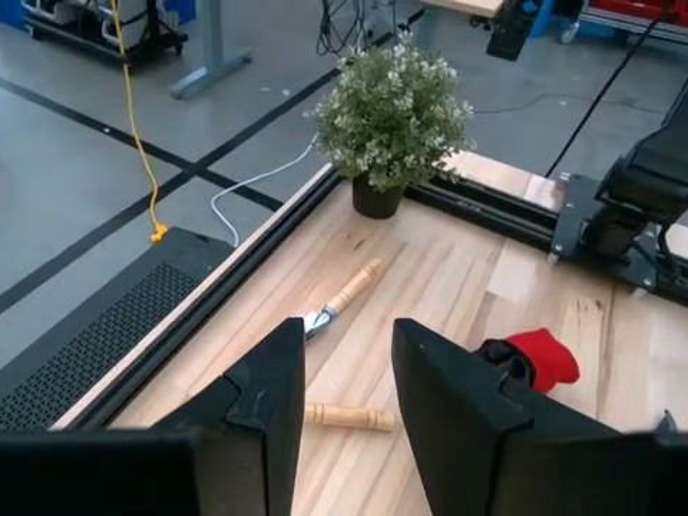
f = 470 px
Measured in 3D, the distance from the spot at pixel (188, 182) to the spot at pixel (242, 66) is 1.3 m.
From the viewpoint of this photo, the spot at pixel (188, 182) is 2.0 m away.
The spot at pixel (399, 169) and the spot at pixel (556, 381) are 0.3 m apart.
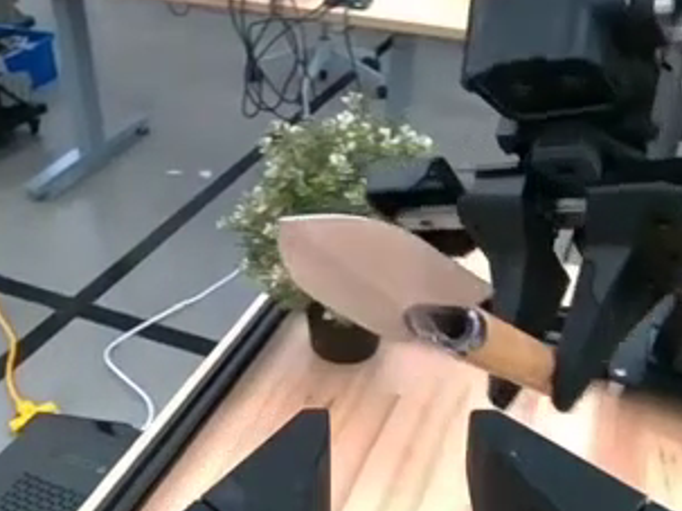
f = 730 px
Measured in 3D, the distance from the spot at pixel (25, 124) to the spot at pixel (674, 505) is 3.2 m.
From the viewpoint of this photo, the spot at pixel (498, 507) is 0.1 m away.
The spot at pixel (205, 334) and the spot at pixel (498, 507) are 2.0 m apart.
